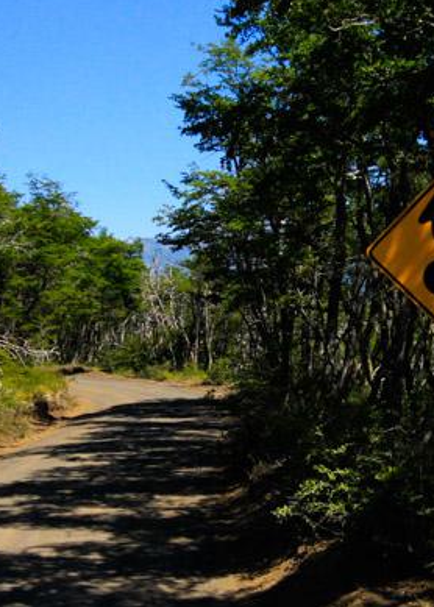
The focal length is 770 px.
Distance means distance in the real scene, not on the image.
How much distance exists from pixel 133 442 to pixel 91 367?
46.7 metres

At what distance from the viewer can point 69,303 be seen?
1776 inches

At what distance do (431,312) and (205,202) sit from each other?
15.8m

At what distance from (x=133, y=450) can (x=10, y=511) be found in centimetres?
728

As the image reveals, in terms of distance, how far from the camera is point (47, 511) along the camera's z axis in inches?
469

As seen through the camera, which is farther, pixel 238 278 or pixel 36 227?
pixel 36 227

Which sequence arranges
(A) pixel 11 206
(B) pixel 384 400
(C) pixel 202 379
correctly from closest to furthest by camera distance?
(B) pixel 384 400
(A) pixel 11 206
(C) pixel 202 379

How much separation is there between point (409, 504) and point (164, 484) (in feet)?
28.3

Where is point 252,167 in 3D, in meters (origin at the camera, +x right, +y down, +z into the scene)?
(0.92, -3.56, 20.12)

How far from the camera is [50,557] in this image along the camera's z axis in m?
9.06

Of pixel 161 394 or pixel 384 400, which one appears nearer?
pixel 384 400

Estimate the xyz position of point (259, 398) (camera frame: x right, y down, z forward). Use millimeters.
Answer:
(953, 2113, 17066)

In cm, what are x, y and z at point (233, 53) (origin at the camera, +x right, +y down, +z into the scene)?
(40, -614, 1886)

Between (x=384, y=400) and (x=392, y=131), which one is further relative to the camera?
(x=384, y=400)

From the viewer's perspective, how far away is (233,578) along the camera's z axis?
822 centimetres

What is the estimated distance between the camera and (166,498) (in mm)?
13004

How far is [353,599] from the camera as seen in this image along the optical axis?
607 centimetres

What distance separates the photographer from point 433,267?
528 centimetres

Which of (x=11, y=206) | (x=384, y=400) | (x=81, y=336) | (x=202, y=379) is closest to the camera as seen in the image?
(x=384, y=400)

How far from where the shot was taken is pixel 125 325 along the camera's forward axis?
75.3 m

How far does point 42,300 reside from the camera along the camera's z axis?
141 feet

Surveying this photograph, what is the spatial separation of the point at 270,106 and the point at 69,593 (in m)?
8.42

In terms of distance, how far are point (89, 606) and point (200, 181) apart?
14473mm
